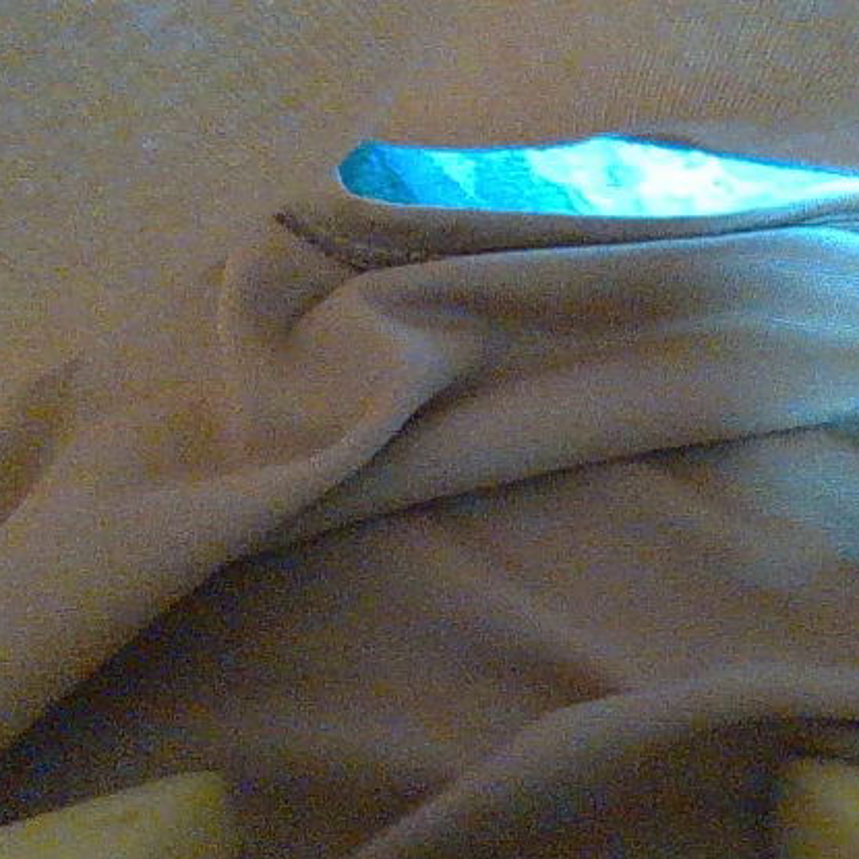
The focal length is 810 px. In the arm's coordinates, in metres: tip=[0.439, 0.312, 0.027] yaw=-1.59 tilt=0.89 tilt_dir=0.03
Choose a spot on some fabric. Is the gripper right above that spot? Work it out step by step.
Fabric: at (487, 537)
Going straight down, the gripper lands at: (502, 803)
Gap right in the image ≈ -0.002 m
Gap up in the image ≈ 0.034 m
Image right, in the arm's axes = (cos(yaw), sin(yaw)) = (cos(-1.59), sin(-1.59)) = (-0.019, -1.000)
Image up, in the arm's axes = (-sin(yaw), cos(yaw)) = (1.000, -0.019)
Move = gap right × image right + gap up × image up = -0.002 × (-0.019, -1.000) + 0.034 × (1.000, -0.019) = (0.034, 0.001) m
Goal = tip + move = (0.439, 0.312) + (0.034, 0.001) = (0.473, 0.313) m
Distance to move = √(0.034² + 0.001²) = 0.034 m
Lined up (within 0.02 m)? 0.034 ≥ 0.02, so no
